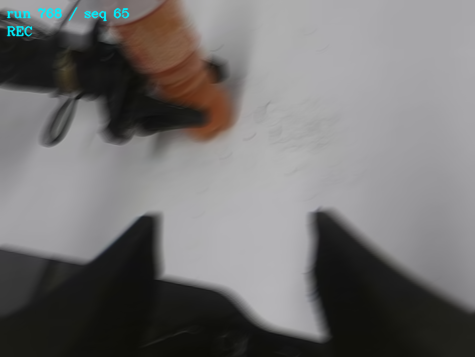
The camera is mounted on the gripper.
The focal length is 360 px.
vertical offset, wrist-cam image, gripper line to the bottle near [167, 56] up 3.2 centimetres
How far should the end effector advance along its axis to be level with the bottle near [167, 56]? 19.2 centimetres
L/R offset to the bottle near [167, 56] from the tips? left 4.9 centimetres
